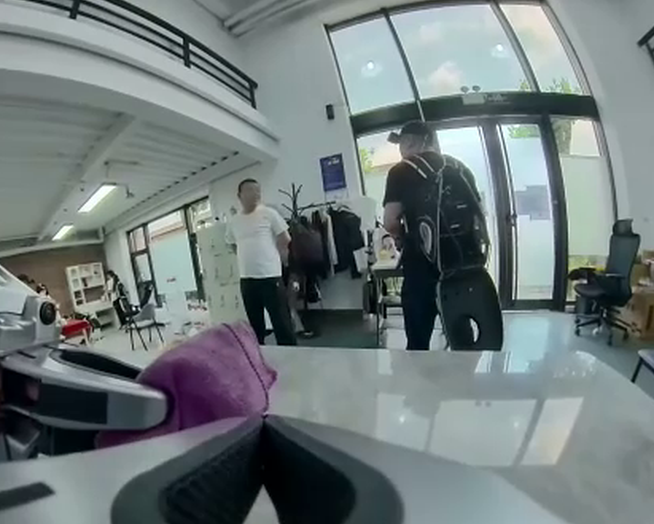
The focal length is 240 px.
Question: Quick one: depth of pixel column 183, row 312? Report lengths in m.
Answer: 4.130 metres

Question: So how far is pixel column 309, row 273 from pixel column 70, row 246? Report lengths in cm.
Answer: 574.5 centimetres

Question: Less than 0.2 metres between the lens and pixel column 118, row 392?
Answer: Yes

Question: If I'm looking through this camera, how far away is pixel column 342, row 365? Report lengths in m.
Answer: 0.530 metres

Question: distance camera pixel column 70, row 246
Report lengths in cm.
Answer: 365.1 centimetres

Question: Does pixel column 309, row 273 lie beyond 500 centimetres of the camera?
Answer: No

